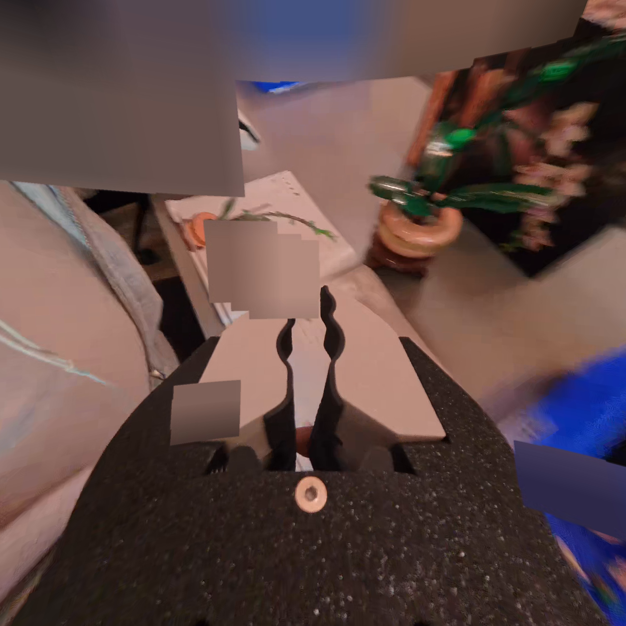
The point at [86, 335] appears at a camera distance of 0.19 metres.
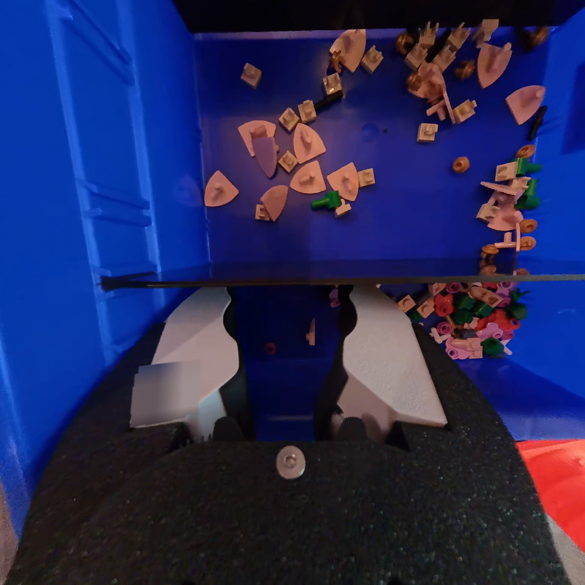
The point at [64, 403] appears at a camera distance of 0.06 metres.
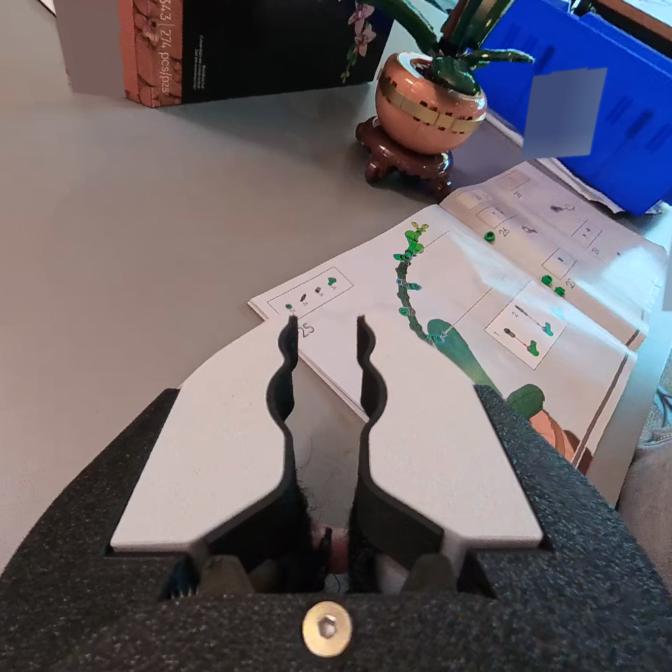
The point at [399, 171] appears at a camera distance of 0.34 metres.
